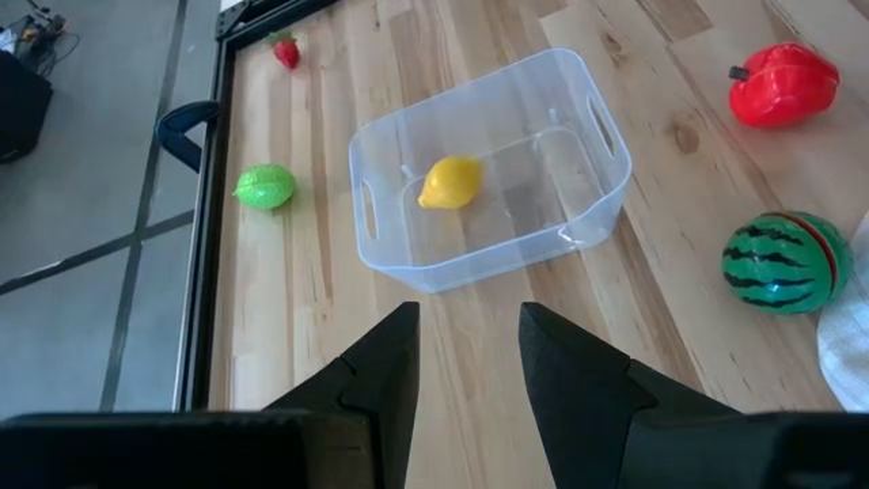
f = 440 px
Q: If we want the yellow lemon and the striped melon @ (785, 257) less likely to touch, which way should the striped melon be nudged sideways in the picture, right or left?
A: right
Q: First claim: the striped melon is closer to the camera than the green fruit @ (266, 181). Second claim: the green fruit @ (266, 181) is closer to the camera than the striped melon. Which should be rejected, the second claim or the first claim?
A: the second claim
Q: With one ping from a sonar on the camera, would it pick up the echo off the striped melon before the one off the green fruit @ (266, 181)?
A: yes
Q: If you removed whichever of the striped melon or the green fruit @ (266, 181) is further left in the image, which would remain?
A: the striped melon
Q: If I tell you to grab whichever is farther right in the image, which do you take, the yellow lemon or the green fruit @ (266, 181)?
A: the yellow lemon
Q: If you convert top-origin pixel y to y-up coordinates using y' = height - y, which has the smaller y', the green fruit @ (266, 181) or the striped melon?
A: the striped melon
